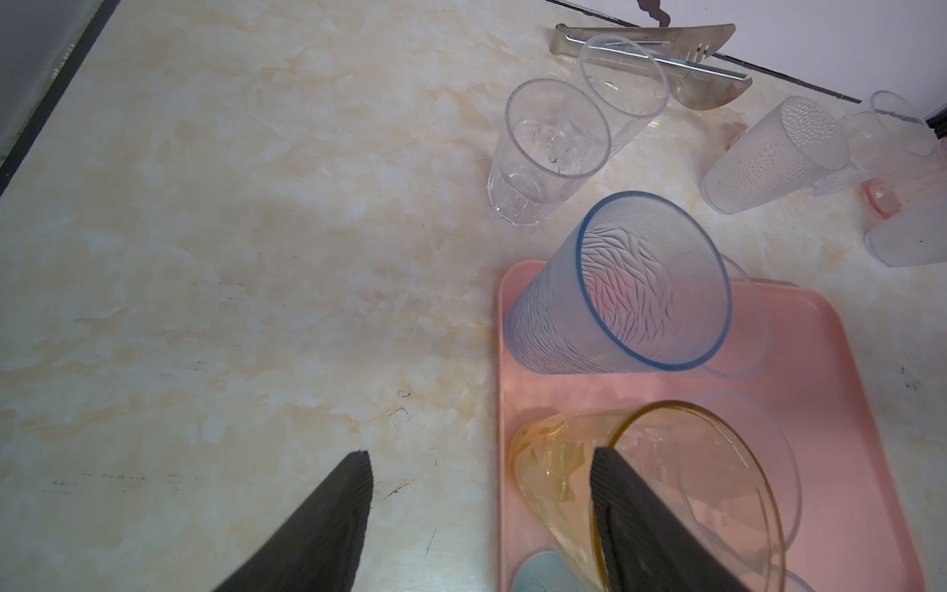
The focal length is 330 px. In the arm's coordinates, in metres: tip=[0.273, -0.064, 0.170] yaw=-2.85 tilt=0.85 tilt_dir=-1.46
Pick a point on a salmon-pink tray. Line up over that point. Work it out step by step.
Salmon-pink tray: pixel (853, 551)
Going straight down, the gripper lands at: (431, 439)
Gap right in the image ≈ 0.368 m
Gap up in the image ≈ -0.092 m
Image right, in the arm's axes = (cos(yaw), sin(yaw)) = (cos(-2.85), sin(-2.85)) = (-0.958, -0.287)
Image up, in the arm's axes = (-sin(yaw), cos(yaw)) = (0.287, -0.958)
Move = gap right × image right + gap up × image up = 0.368 × (-0.958, -0.287) + (-0.092) × (0.287, -0.958) = (-0.379, -0.017) m
Target = tip + move = (0.273, -0.064) + (-0.379, -0.017) = (-0.106, -0.081) m
Distance to move = √((-0.379)² + (-0.017)²) = 0.379 m
Already lined up (within 0.02 m)? 0.379 ≥ 0.02, so no
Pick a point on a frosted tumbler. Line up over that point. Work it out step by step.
Frosted tumbler: pixel (790, 151)
Going straight down, the gripper lands at: (431, 439)
Gap right in the image ≈ 0.296 m
Gap up in the image ≈ 0.214 m
Image right, in the arm's axes = (cos(yaw), sin(yaw)) = (cos(-2.85), sin(-2.85)) = (-0.958, -0.287)
Image up, in the arm's axes = (-sin(yaw), cos(yaw)) = (0.287, -0.958)
Move = gap right × image right + gap up × image up = 0.296 × (-0.958, -0.287) + 0.214 × (0.287, -0.958) = (-0.222, -0.290) m
Target = tip + move = (0.273, -0.064) + (-0.222, -0.290) = (0.051, -0.354) m
Distance to move = √((-0.222)² + (-0.290)²) = 0.365 m
Already lined up (within 0.02 m)? 0.365 ≥ 0.02, so no
